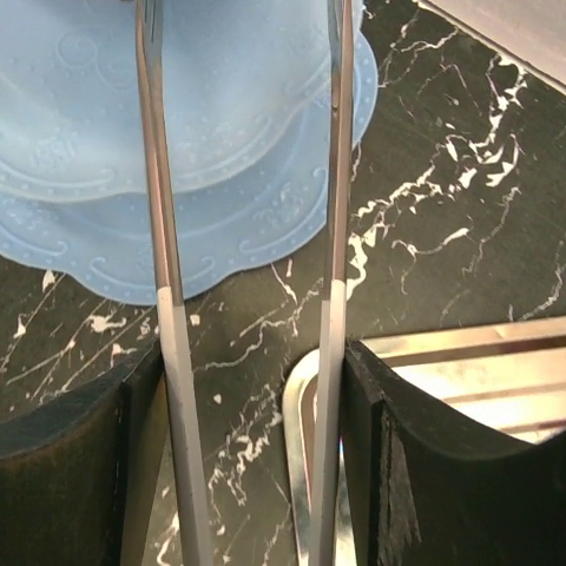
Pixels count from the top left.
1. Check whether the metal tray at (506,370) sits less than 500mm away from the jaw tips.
yes
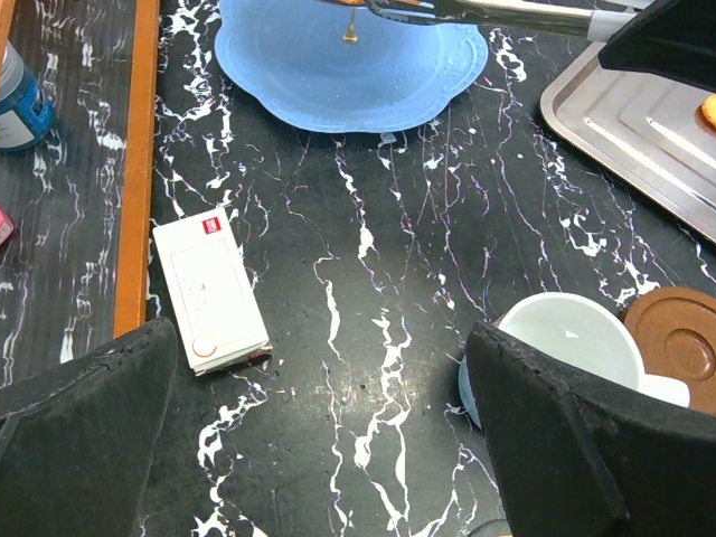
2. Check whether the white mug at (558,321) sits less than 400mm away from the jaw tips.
yes
